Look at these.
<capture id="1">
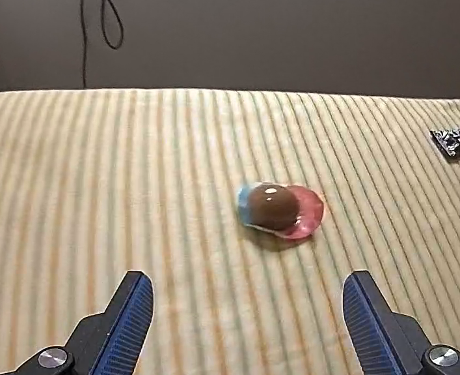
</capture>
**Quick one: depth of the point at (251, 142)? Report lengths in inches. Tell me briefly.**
It's 10.1 in away.

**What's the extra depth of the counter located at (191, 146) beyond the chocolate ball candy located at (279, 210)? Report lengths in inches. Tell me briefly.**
Around 1.5 in, I think.

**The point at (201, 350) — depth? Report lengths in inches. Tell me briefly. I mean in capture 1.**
6.5 in from the camera.

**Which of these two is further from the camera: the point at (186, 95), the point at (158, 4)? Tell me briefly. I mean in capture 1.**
The point at (158, 4) is the more distant one.

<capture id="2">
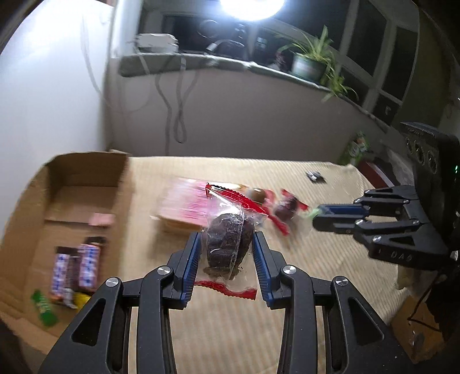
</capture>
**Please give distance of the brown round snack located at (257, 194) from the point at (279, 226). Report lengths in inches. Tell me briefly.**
Somewhere around 2.5 in.

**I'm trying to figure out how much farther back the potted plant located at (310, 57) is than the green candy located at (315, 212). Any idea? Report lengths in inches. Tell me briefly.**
Around 13.8 in, I think.

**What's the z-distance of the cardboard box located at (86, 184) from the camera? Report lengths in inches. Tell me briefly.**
About 8.9 in from the camera.

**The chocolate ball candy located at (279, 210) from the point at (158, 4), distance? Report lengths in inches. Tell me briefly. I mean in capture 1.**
Best guess: 17.2 in.

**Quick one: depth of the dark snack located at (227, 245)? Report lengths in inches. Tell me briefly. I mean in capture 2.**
Looks like 4.5 in.

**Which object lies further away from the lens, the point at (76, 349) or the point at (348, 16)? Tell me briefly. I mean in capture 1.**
It would be the point at (348, 16).

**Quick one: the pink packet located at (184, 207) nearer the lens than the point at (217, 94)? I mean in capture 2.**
yes

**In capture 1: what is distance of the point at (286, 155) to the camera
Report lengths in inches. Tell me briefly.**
Roughly 10.0 in.

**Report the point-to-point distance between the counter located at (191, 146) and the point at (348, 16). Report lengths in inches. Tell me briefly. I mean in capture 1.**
Around 18.4 in, point to point.

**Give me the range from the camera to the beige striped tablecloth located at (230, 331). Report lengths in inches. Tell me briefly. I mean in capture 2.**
Roughly 5.5 in from the viewpoint.

